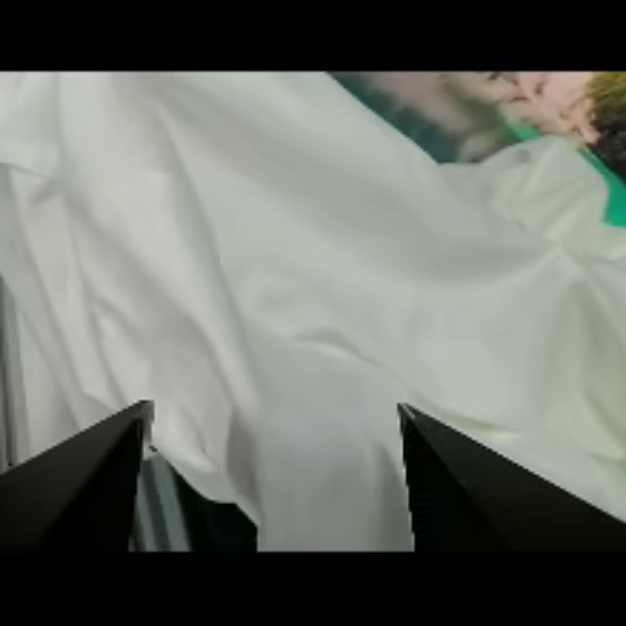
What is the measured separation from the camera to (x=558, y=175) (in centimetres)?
43.4

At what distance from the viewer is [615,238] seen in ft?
1.32

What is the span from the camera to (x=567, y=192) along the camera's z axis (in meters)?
0.43

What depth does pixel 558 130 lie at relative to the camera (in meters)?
0.46

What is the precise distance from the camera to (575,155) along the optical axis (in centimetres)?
44.0

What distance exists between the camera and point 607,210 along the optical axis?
419mm
